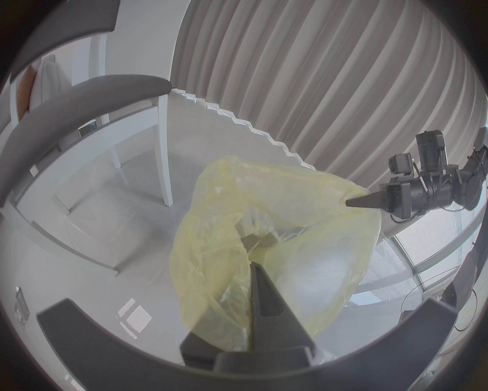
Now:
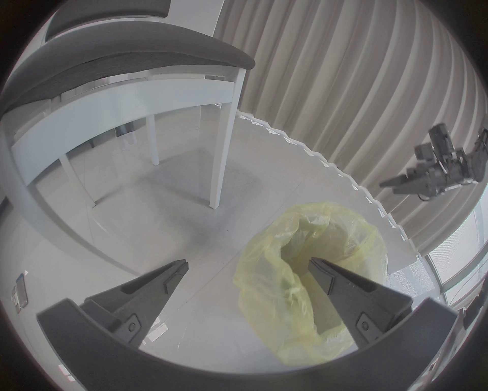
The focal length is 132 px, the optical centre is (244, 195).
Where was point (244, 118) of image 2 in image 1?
[211, 108]
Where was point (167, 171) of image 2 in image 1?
[128, 174]
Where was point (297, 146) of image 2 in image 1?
[261, 136]
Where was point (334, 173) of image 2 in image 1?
[296, 162]
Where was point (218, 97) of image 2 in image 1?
[142, 125]
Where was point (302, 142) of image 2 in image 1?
[266, 132]
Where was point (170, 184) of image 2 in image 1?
[132, 186]
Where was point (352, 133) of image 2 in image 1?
[314, 124]
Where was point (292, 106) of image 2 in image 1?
[257, 96]
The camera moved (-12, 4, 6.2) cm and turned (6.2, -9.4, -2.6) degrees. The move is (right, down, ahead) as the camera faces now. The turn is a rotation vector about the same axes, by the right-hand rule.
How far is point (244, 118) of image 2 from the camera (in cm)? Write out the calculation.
Match in image 1: (211, 108)
Lens distortion: too large to triangulate
Estimated depth ≈ 135.5 cm
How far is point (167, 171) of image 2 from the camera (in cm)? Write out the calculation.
Match in image 1: (128, 174)
Lens distortion: too large to triangulate
Estimated depth ≈ 54.0 cm
